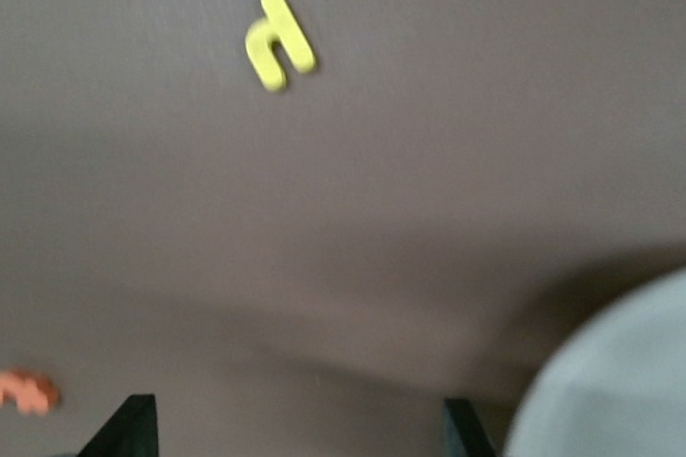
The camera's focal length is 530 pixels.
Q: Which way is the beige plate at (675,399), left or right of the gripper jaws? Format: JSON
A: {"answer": "right"}
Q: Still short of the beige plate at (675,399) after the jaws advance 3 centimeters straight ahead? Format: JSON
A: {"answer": true}
